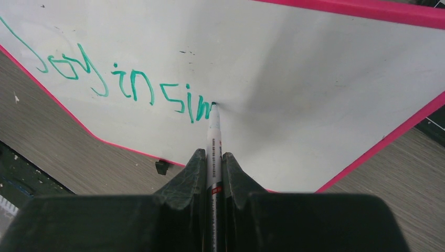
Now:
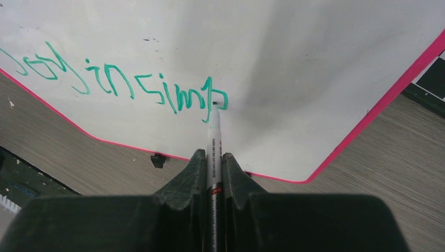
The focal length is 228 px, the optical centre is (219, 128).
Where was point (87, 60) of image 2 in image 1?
[115, 65]
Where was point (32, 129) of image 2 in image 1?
[35, 125]
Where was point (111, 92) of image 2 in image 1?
[131, 96]
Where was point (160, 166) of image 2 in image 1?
[163, 173]
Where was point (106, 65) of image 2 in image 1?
[133, 71]
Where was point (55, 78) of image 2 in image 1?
[76, 78]
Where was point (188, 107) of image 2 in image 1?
[205, 118]
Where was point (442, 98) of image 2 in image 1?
[443, 128]
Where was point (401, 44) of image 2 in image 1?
[426, 81]
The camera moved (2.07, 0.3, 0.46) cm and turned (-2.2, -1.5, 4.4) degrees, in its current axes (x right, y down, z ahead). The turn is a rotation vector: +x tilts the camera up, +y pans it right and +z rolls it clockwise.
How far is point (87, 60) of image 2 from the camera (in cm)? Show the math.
Same point in image 1: (115, 65)
Lens distortion: small
Without the rotation = (115, 65) rotated by (2.2, 1.5, -4.4) degrees = (116, 64)
Shift in x = 116 - 87 = 29 px
Pixels from centre = 116 - 219 = -103 px
Depth = (focal length × move right - pixels from centre × move ahead) / shift = (228 × 2.07 - (-103) × 0.46) / 29 = (471.96 - (-47.38)) / 29 = 519.34 / 29 = 17.9 cm
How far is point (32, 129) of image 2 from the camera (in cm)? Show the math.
Same point in image 1: (35, 125)
Lens distortion: small
Without the rotation = (35, 125) rotated by (2.2, 1.5, -4.4) degrees = (45, 130)
Shift in x = 45 - 32 = 13 px
Pixels from centre = 45 - 219 = -174 px
Depth = (focal length × move right - pixels from centre × move ahead) / shift = (228 × 2.07 - (-174) × 0.46) / 13 = (471.96 - (-80.04)) / 13 = 552 / 13 = 42.5 cm
